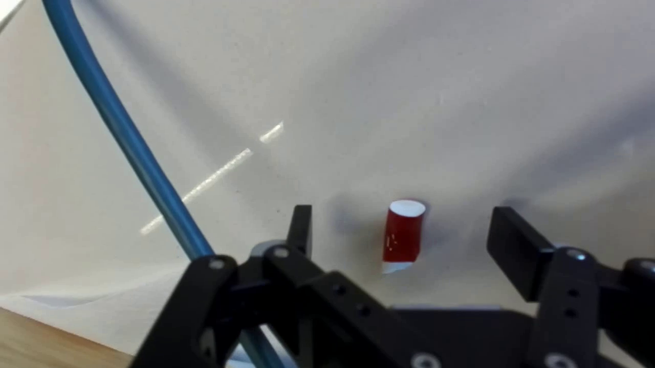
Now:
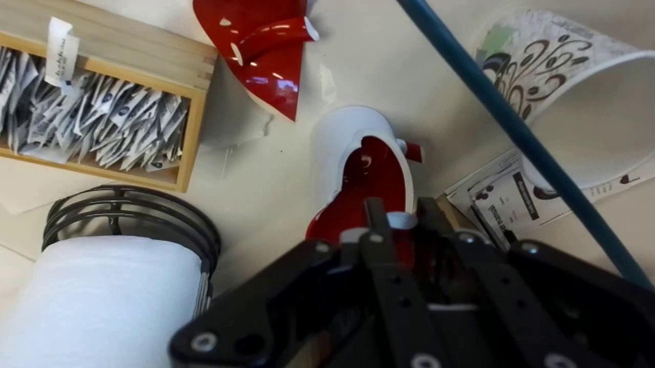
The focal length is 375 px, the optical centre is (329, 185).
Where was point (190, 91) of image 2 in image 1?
out of view
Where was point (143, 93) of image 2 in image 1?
out of view
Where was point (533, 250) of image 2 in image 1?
on the gripper
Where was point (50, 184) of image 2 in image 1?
out of view
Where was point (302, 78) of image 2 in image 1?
out of view
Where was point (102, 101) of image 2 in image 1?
out of view
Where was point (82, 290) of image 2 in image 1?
out of view
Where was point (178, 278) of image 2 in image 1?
out of view
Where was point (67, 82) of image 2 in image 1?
out of view
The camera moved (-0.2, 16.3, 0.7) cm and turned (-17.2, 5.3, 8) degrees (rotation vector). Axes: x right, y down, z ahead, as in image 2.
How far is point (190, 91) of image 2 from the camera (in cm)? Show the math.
Same point in image 1: out of view, so can't triangulate
Depth ≈ 22.1 cm
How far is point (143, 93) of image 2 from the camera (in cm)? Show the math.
Same point in image 1: out of view, so can't triangulate
Depth ≈ 22.0 cm
